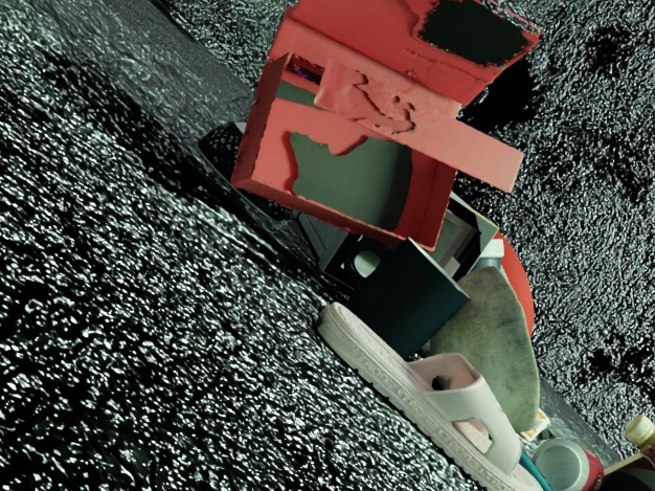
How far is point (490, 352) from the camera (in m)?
0.95
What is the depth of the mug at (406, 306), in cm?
93.1
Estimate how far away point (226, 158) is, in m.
1.01
